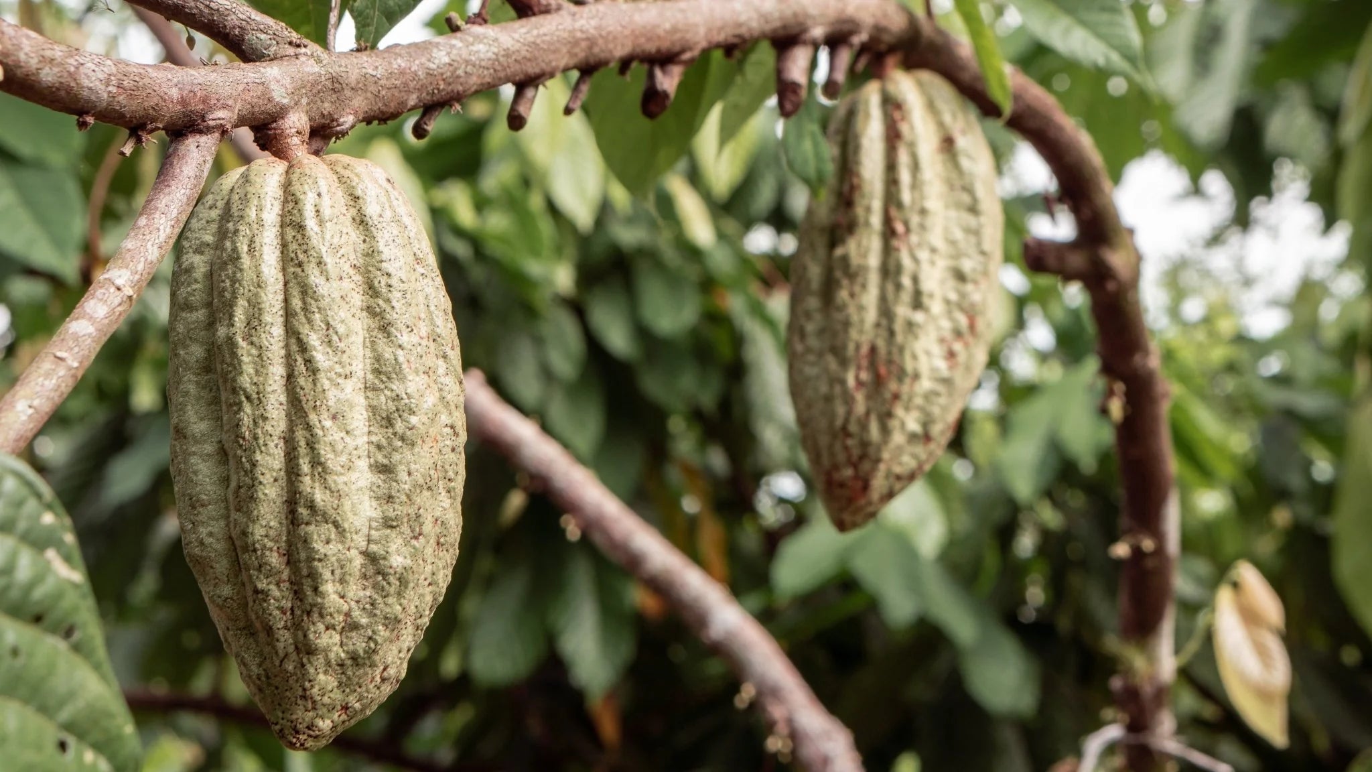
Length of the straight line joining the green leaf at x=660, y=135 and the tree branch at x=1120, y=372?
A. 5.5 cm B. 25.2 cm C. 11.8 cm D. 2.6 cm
B

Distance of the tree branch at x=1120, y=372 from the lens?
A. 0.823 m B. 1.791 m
A

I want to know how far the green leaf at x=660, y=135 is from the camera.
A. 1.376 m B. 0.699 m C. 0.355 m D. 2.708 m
B

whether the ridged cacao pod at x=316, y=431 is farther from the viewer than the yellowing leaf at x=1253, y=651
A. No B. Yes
A

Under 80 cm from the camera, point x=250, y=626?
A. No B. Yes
B

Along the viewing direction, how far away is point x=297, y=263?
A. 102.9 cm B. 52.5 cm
B

